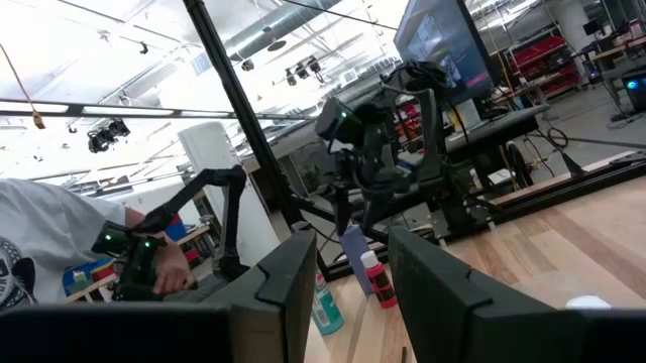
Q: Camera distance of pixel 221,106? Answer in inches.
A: 154.9
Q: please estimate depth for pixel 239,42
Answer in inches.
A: 141.4
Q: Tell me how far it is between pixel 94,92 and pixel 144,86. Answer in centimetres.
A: 52.9
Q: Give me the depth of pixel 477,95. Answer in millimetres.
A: 1027
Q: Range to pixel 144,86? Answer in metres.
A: 3.927
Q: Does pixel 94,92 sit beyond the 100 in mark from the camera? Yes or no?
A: Yes
